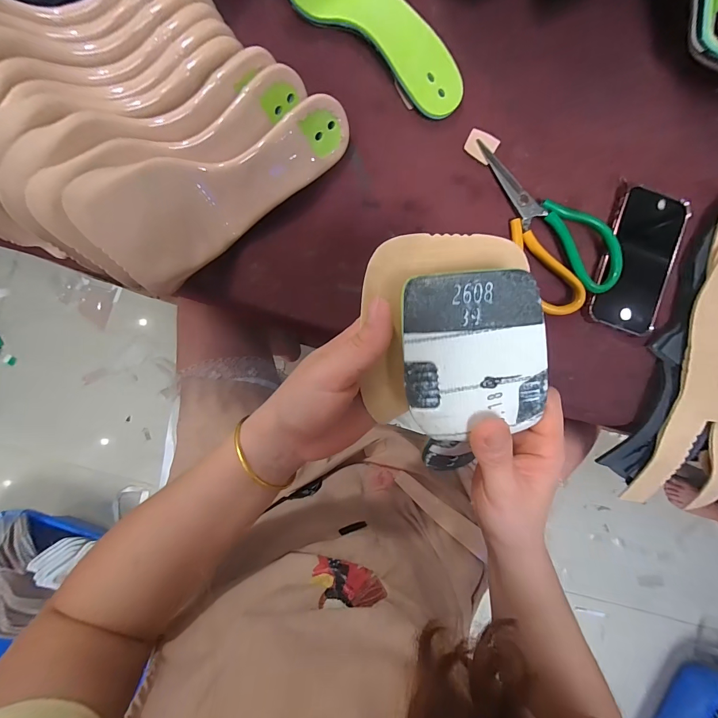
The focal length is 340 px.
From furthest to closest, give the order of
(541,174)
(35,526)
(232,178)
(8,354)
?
(8,354), (35,526), (541,174), (232,178)

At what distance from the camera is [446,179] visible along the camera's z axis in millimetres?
345

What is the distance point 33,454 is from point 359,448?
107.6 cm

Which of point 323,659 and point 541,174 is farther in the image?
point 541,174

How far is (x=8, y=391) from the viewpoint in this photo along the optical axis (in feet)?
3.057

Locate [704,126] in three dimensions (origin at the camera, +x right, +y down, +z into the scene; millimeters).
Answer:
(375, -252, 366)

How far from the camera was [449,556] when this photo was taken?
0.397 meters

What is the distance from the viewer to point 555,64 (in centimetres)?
35.6

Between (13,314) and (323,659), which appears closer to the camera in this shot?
(323,659)

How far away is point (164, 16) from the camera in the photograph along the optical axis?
26.8 centimetres

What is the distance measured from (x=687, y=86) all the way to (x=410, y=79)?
0.308m

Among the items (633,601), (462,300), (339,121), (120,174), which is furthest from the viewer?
(633,601)

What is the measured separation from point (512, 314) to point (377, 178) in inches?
9.23

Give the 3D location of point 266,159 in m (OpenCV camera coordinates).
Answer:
(-0.080, -0.172, 0.290)

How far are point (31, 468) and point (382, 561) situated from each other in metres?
1.161

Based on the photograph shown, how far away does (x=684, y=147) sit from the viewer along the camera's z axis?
0.366 meters

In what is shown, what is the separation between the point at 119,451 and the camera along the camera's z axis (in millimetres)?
1006

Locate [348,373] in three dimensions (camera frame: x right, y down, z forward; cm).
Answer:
(-0.6, 0.8, 18.8)

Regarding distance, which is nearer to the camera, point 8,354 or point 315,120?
point 315,120

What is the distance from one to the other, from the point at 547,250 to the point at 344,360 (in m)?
0.282

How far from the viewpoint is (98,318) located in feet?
3.184

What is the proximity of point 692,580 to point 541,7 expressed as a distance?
164.6cm

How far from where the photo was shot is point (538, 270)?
353mm
